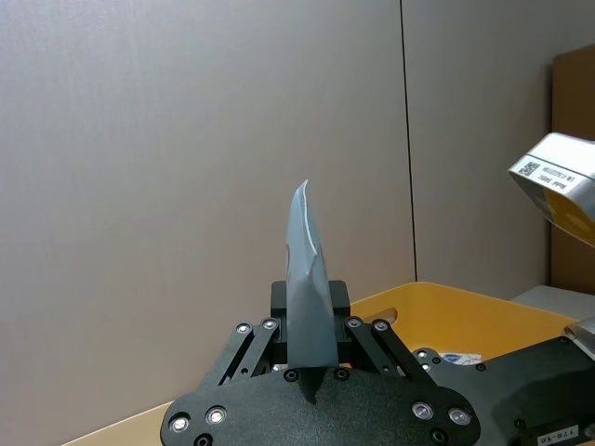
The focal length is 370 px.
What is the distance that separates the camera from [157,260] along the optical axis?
15.62 inches

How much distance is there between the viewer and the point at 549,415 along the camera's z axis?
17.5cm

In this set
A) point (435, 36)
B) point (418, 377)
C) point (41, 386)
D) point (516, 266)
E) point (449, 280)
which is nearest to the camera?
point (418, 377)

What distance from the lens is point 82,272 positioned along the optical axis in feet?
1.178

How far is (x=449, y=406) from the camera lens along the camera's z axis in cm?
10.2

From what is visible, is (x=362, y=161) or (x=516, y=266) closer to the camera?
(x=362, y=161)

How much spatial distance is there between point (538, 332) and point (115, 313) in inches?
20.09

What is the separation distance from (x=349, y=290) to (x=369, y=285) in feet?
0.135

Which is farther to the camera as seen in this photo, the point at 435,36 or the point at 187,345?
the point at 435,36

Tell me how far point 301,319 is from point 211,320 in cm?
32.7

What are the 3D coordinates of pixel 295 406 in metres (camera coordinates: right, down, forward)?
(0.000, 0.054, 0.108)

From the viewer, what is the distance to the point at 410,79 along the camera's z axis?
22.55 inches

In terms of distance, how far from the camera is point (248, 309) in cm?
46.1

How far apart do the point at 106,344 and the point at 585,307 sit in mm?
844

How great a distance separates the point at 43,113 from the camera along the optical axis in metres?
0.331

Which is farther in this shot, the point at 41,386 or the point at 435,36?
the point at 435,36

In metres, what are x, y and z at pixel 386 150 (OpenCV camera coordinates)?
(0.137, -0.114, 0.561)

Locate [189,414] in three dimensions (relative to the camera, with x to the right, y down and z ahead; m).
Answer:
(-0.032, 0.057, 0.109)

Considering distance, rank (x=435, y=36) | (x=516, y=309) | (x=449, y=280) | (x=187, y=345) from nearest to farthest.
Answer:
1. (x=187, y=345)
2. (x=516, y=309)
3. (x=435, y=36)
4. (x=449, y=280)

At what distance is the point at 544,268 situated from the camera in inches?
33.72

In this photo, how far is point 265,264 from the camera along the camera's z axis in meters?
0.468

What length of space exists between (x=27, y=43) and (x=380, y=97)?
428mm

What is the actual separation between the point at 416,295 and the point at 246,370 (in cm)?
52.9
